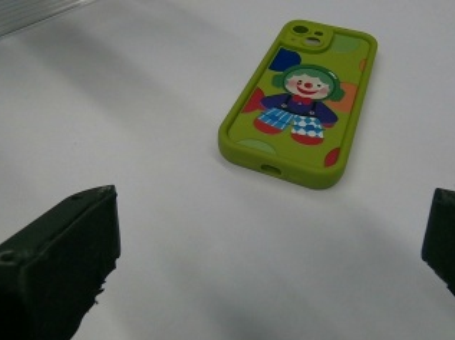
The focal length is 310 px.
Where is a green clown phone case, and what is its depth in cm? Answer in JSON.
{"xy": [287, 129], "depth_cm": 18.6}
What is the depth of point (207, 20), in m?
0.283
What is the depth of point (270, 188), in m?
0.174
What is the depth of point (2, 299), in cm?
5.5
